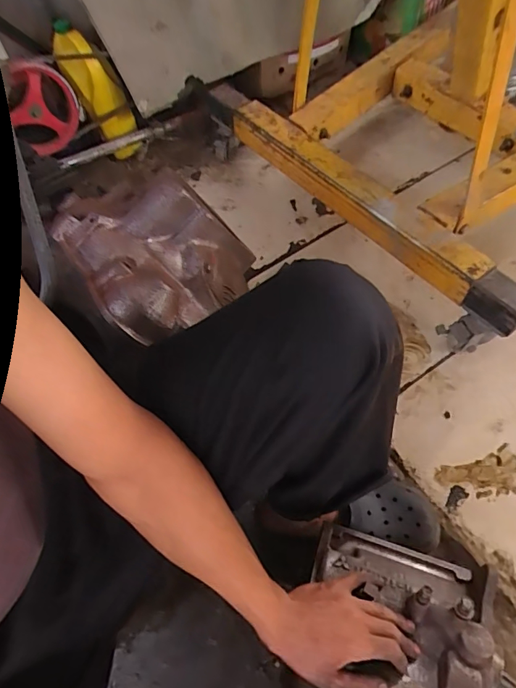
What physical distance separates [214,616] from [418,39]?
141.0cm

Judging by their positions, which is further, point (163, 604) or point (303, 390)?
point (163, 604)

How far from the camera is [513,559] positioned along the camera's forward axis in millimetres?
707

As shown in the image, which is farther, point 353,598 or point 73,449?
point 353,598

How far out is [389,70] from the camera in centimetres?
117.1

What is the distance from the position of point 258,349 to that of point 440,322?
0.69 metres

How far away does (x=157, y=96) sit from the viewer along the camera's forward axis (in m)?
1.10

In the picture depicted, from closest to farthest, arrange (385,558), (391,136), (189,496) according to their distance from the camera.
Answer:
(189,496) < (385,558) < (391,136)

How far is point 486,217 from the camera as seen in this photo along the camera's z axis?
991mm

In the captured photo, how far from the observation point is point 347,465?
1.687 feet

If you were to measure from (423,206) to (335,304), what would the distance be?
67.3 centimetres

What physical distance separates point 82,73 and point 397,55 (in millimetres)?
814

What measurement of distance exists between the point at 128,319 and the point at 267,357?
0.979 ft

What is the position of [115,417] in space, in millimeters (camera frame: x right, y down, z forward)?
(-101, 52, 321)

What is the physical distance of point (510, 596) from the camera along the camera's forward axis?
684 millimetres

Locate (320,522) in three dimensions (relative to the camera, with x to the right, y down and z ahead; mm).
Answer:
(85, 246, 626)

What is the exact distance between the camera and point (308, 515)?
0.59 meters

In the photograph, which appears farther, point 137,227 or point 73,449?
point 137,227

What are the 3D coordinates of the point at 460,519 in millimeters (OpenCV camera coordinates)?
(330, 286, 741)

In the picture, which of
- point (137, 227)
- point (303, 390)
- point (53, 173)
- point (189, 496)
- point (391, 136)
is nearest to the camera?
point (303, 390)

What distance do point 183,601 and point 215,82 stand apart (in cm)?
112.5

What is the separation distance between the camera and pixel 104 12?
3.239 ft

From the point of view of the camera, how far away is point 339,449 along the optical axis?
18.32 inches
